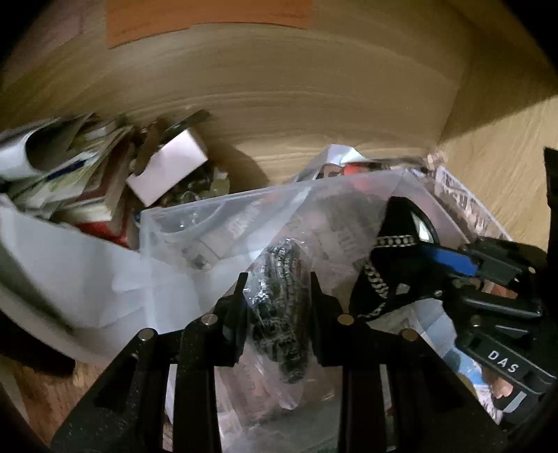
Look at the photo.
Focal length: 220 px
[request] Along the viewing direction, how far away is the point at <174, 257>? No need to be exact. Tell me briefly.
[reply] Estimated at 16 cm.
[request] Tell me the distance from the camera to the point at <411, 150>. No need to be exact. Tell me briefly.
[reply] Its depth is about 33 cm.
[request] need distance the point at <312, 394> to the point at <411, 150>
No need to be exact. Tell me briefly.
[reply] About 40 cm apart.
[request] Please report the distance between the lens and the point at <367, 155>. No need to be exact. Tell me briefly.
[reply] It's roughly 32 cm from the lens.
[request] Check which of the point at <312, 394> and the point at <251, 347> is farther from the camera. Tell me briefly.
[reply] The point at <312, 394> sits farther back.
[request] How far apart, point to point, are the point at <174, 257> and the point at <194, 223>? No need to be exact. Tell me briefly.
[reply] About 4 cm apart.
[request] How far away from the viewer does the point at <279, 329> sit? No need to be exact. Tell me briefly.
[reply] 8 cm from the camera.
